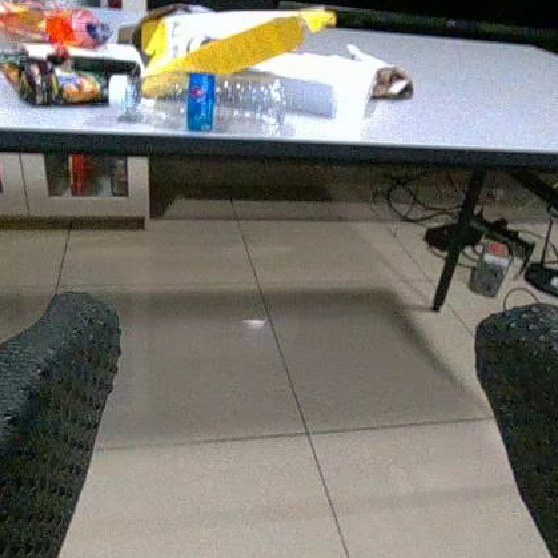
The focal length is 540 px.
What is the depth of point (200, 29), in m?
0.574
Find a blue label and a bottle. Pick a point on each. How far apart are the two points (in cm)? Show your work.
Blue label: pixel (203, 83), depth ~ 45.8 cm
Bottle: pixel (241, 103), depth ~ 48.5 cm
Offset in the image plane ~ 3.3 cm
Depth offset = 48.5 - 45.8 = 2.7 cm
Total distance = sqrt(offset in the image plane**2 + depth offset**2) = sqrt(3.3**2 + 2.7**2) = 4.3 cm
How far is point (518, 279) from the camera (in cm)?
161.7
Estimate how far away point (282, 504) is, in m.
0.935
